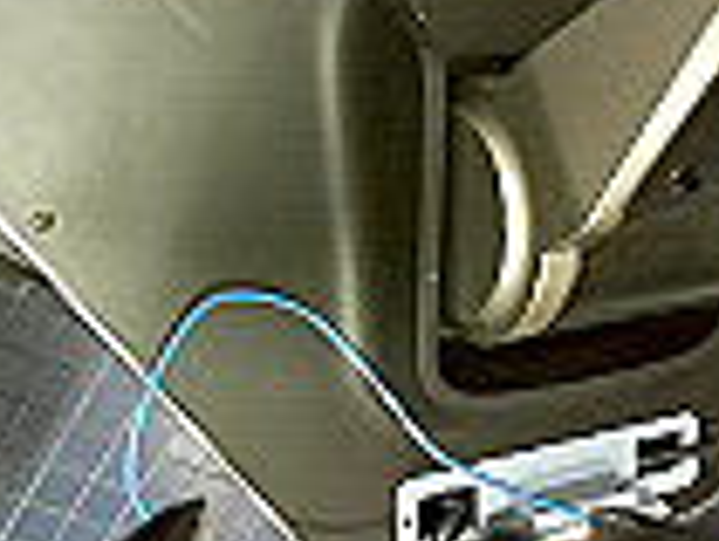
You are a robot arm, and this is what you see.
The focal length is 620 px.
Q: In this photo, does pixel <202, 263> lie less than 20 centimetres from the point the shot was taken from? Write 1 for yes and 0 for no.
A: 0
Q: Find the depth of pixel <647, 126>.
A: 21.5 centimetres
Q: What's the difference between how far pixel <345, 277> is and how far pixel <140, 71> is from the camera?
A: 4.9 centimetres
